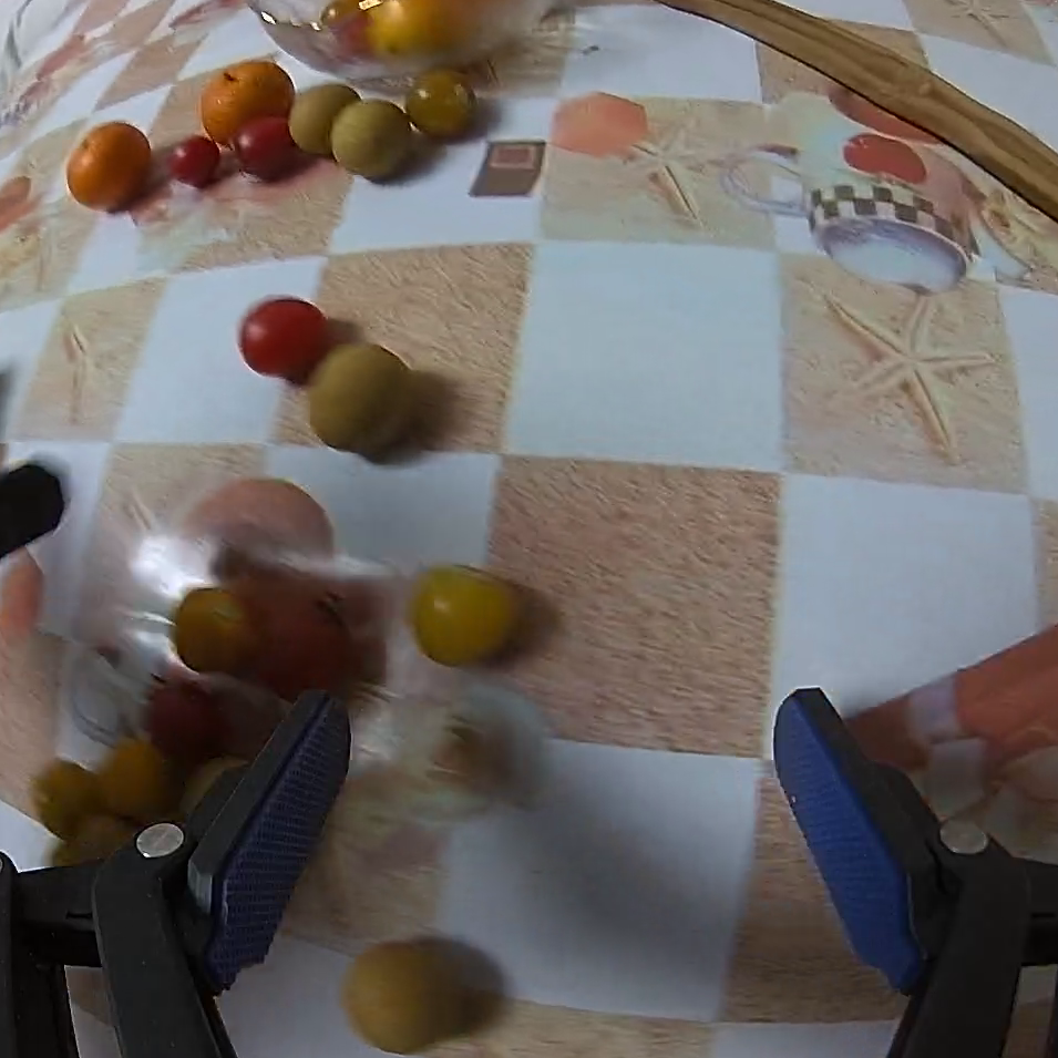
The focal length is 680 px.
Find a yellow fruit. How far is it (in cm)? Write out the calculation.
Pixel: (464, 615)
Opposite edges: (465, 566), (465, 666)
Size in pixels = 666 - 566 = 100 px
Real size: about 2.1 cm
Distance from the camera = focal length * real size / size in pixels = 680 * 2.1 / 100 = 14.3 cm
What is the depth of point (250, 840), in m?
0.074
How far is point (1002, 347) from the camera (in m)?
0.150
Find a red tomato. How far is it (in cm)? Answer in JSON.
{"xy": [285, 338], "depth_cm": 16.5}
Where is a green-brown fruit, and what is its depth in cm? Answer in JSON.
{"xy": [357, 396], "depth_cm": 15.2}
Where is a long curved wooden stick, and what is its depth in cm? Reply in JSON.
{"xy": [963, 122], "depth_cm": 16.1}
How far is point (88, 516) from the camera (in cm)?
18.1
